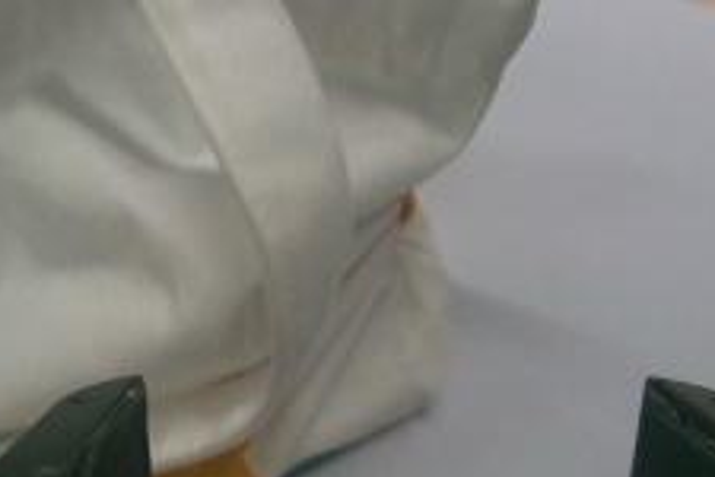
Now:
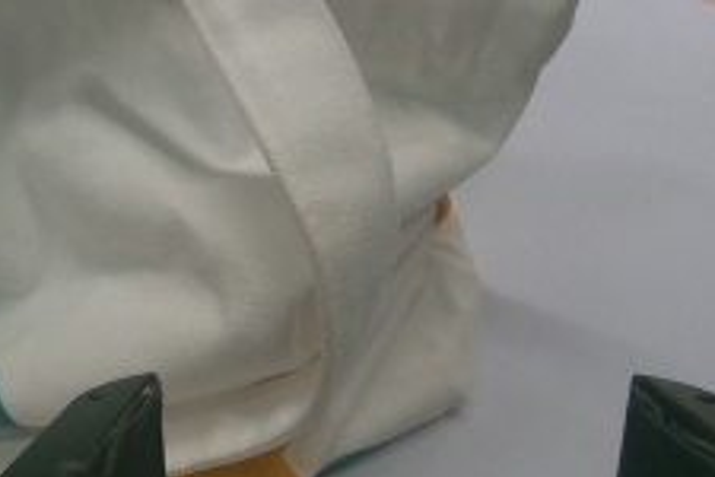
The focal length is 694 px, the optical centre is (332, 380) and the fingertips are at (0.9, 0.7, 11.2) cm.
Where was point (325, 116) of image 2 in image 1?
[275, 114]
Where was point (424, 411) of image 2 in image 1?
[391, 411]
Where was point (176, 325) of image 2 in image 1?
[128, 324]
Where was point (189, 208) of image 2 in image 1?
[142, 203]
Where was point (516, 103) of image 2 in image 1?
[480, 99]
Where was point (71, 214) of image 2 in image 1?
[26, 210]
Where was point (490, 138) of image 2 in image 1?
[455, 135]
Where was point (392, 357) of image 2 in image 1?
[358, 356]
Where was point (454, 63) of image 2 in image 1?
[416, 59]
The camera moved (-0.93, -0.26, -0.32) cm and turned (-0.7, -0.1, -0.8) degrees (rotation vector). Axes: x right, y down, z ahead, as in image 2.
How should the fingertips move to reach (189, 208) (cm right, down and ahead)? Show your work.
In image 1: (142, 203)
Lens distortion: small
Corrected for the turn = (142, 203) rotated by (0.7, 0.1, 0.8) degrees = (145, 191)
Disparity in x = 145 − 189 = -44 px
Pixels from centre = 145 − 332 = -187 px
Depth = (focal length × move right − pixels from centre × move ahead) / disparity = (694 × (-0.93) − (-187) × (-0.32)) / (-44) = (-645.42 − 59.84) / (-44) = -705.26 / (-44) = 16.0 cm
Right of the camera = (x − centre x) × depth / focal length = (189 − 332) × 16.0 / 694 = -3.3 cm
Down from the camera = (y − centre y) × depth / focal length = (208 − 380) × 16.0 / 694 = -4.0 cm
Offset = (right, down, depth) − fingertips = (-3.3, -4.0, 16.0) − (0.9, 0.7, 11.2) = (-4.2, -4.7, 4.8) cm
Would the fingertips close on that exact spot? no
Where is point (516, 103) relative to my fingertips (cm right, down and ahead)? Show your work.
In image 1: (480, 99)
Lens distortion: small
Corrected for the turn = (480, 99) rotated by (0.7, 0.1, 0.8) degrees = (486, 91)
Disparity in x = 486 − 516 = -30 px
Pixels from centre = 486 − 332 = 154 px
Depth = (focal length × move right − pixels from centre × move ahead) / disparity = (694 × (-0.93) − 154 × (-0.32)) / (-30) = (-645.42 − (-49.28)) / (-30) = -596.14 / (-30) = 19.9 cm
Right of the camera = (x − centre x) × depth / focal length = (516 − 332) × 19.9 / 694 = 5.3 cm
Down from the camera = (y − centre y) × depth / focal length = (103 − 380) × 19.9 / 694 = -7.9 cm
Offset = (right, down, depth) − fingertips = (5.3, -7.9, 19.9) − (0.9, 0.7, 11.2) = (4.4, -8.6, 8.7) cm
Would the fingertips close on that exact spot? no
